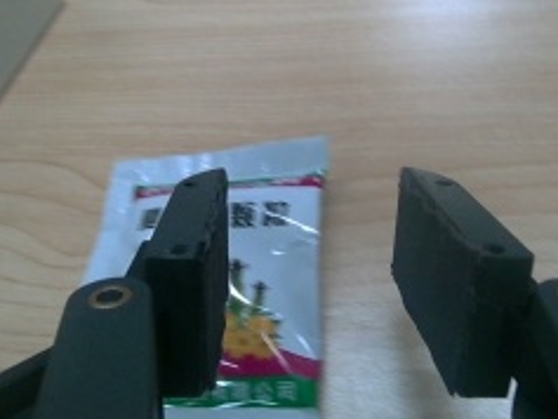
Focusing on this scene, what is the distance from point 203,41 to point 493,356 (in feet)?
0.558

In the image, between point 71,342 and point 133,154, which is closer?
point 71,342

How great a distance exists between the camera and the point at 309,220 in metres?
0.138

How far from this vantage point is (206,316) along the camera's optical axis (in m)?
0.077

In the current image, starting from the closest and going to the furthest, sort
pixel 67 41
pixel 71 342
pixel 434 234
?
pixel 71 342 < pixel 434 234 < pixel 67 41

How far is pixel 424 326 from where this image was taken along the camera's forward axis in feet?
0.294

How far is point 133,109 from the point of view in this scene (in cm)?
18.9

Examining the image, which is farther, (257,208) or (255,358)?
(257,208)

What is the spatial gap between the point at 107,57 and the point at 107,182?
6.9 centimetres

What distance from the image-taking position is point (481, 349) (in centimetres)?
7.5

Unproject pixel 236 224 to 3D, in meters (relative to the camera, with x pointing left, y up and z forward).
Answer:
(0.012, -0.004, 0.140)

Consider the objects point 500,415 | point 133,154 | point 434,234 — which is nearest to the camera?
point 434,234

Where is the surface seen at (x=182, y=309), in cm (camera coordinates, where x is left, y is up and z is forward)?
(1.4, -1.4, 7.5)

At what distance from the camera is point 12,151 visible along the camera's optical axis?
187mm

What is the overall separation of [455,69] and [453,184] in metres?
0.098

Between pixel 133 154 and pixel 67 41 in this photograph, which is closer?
pixel 133 154

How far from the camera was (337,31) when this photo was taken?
19.4 centimetres

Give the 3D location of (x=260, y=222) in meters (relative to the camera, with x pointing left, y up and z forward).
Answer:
(0.005, -0.003, 0.139)

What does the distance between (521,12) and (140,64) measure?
147mm

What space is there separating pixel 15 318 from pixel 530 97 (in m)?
0.170

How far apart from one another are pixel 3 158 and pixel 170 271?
0.477ft

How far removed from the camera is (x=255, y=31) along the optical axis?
203 mm

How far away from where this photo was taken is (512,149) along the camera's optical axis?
0.499 ft
